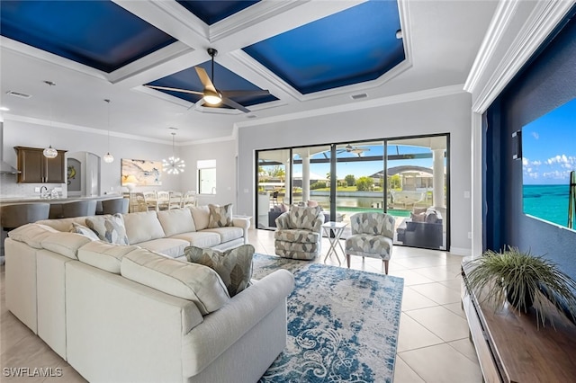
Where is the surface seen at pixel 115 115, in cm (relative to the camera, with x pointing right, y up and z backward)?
(-434, 192, -650)

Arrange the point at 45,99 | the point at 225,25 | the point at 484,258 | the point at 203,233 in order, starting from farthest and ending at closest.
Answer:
the point at 45,99, the point at 203,233, the point at 225,25, the point at 484,258

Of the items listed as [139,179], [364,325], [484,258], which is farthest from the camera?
[139,179]

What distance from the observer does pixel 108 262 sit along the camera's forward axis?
5.24ft

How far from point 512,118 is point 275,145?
16.1 ft

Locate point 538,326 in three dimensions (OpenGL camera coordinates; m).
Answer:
(1.40, -0.76, -1.44)

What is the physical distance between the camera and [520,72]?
2.37m

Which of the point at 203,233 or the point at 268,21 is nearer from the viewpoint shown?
the point at 268,21

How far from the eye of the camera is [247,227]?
489cm

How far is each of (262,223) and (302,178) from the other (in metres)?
1.80

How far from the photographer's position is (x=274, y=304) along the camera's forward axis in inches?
65.6

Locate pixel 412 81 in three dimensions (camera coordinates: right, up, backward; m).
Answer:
(2.13, 1.88, -4.41)

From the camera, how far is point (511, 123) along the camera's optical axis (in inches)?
111

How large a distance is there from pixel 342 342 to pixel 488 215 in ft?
8.29

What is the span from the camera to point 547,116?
1.88 metres

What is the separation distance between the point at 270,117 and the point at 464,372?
6.11m

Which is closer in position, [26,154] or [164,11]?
[164,11]

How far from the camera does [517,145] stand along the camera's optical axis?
254 centimetres

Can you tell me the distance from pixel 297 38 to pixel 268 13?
83 centimetres

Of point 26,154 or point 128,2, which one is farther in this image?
point 26,154

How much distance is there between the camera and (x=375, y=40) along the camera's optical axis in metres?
3.48

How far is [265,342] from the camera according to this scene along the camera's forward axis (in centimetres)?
167

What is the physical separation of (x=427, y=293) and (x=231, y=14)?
3.93 m
